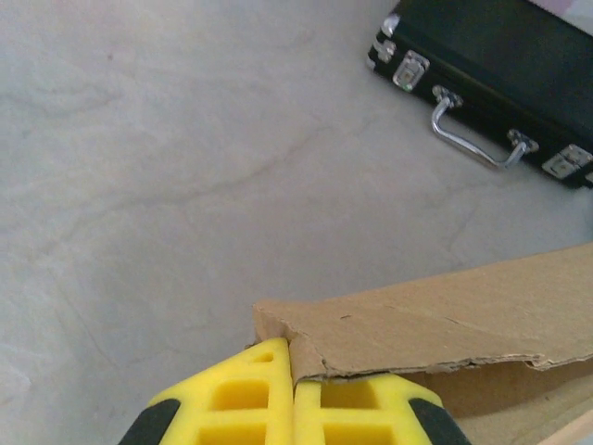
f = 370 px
<question>Estimate the true distance between the spot at (108,360) and the spot at (287,185).</question>
<answer>Approx. 19.5 centimeters</answer>
<question>I'd like the distance from the camera to the spot at (108,360).</question>
<answer>Approx. 23.9 centimeters</answer>
<question>Which of these two is further from the camera: the spot at (394,194), the spot at (293,265)?</question>
<answer>The spot at (394,194)</answer>
<question>camera to the spot at (119,86) distance pls</question>
<answer>Approx. 33.8 centimeters</answer>
<question>Please estimate how far the spot at (119,86) lies from the spot at (117,64).</question>
<answer>Approx. 2.9 centimeters</answer>
<question>40 centimeters: is the spot at (287,185) farther than that from the camera? Write 1 for yes and 0 for no.</question>
<answer>0</answer>
<question>How far is the spot at (117,64) from where the picture was taken?</question>
<answer>Approx. 34.9 centimeters</answer>
